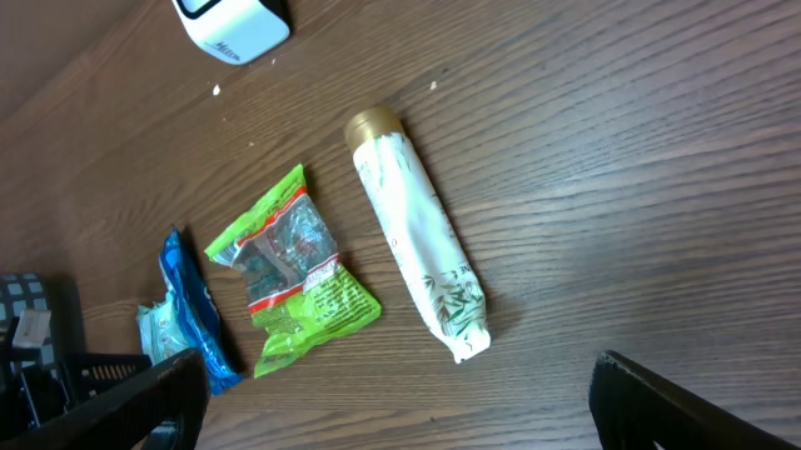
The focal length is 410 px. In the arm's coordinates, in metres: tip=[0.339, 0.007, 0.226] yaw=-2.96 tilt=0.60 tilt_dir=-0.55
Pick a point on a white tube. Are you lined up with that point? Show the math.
White tube: at (438, 274)
Spot straight below the gripper: (538, 258)
Error right in the image ≈ -0.065 m
Error up in the image ≈ -0.011 m
Image right, in the arm's axes = (cos(yaw), sin(yaw)) = (cos(-2.96), sin(-2.96)) = (-0.984, -0.181)
Image up, in the arm's axes = (-sin(yaw), cos(yaw)) = (0.181, -0.984)
Move = error right × image right + error up × image up = -0.065 × (-0.984, -0.181) + (-0.011) × (0.181, -0.984) = (0.062, 0.023) m
Target = tip + move = (0.339, 0.007) + (0.062, 0.023) = (0.401, 0.030) m
Distance to move = √(0.062² + 0.023²) = 0.066 m
Lined up (within 0.02 m)? 0.066 ≥ 0.02, so no
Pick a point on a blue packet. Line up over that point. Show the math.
Blue packet: at (195, 311)
Spot straight below the gripper: (538, 258)
Error right in the image ≈ -0.359 m
Error up in the image ≈ -0.082 m
Image right, in the arm's axes = (cos(yaw), sin(yaw)) = (cos(-2.96), sin(-2.96)) = (-0.984, -0.181)
Image up, in the arm's axes = (-sin(yaw), cos(yaw)) = (0.181, -0.984)
Move = error right × image right + error up × image up = -0.359 × (-0.984, -0.181) + (-0.082) × (0.181, -0.984) = (0.338, 0.146) m
Target = tip + move = (0.339, 0.007) + (0.338, 0.146) = (0.677, 0.153) m
Distance to move = √(0.338² + 0.146²) = 0.368 m
Already lined up (within 0.02 m)? 0.368 ≥ 0.02, so no
